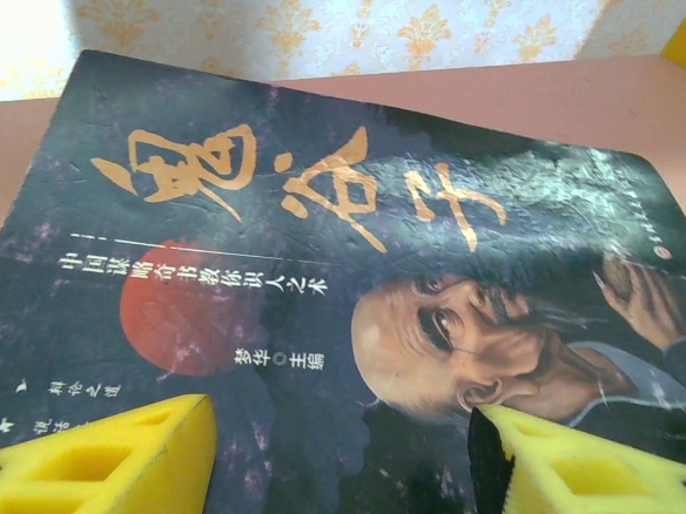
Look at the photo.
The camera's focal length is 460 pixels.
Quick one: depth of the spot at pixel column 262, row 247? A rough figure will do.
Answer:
Approx. 13 centimetres.
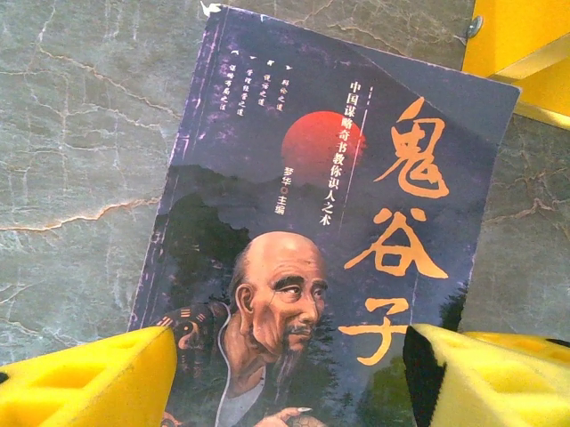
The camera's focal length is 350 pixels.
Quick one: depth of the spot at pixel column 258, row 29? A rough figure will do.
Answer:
Approx. 16 centimetres.
